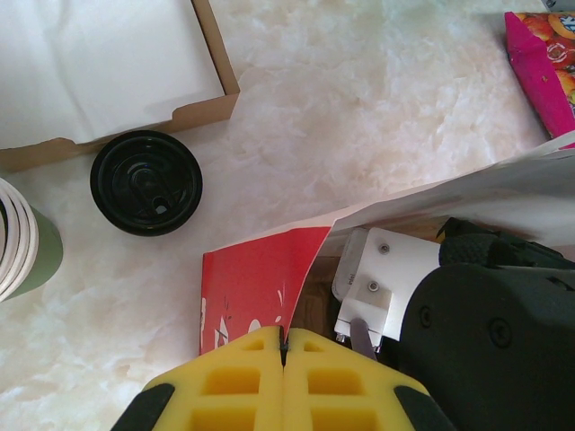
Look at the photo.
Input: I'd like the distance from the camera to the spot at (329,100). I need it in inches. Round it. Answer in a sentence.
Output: Seen from the camera, the spot at (329,100) lies at a depth of 16 inches.
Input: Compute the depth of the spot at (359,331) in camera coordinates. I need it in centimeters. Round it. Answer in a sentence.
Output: From where the picture was taken, the spot at (359,331) is about 16 centimeters away.
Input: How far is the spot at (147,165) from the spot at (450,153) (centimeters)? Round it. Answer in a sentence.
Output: The actual distance between the spot at (147,165) and the spot at (450,153) is close to 36 centimeters.
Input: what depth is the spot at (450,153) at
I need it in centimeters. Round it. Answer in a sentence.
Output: From the viewpoint of this photo, the spot at (450,153) is 44 centimeters away.
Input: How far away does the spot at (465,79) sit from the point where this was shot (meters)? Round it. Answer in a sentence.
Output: The spot at (465,79) lies at roughly 0.46 meters from the camera.
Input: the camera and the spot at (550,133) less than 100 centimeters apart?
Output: yes
